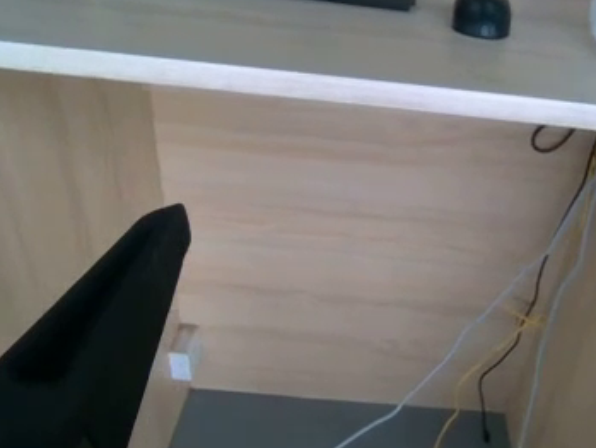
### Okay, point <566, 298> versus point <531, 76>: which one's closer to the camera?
point <531, 76>

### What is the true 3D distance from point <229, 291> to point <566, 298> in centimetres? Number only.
64.0

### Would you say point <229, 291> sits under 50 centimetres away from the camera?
no

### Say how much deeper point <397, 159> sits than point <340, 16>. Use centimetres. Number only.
40.8

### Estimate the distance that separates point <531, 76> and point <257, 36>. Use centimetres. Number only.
21.9

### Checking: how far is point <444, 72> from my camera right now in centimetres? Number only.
41.2

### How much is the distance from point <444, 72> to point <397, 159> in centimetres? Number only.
51.3

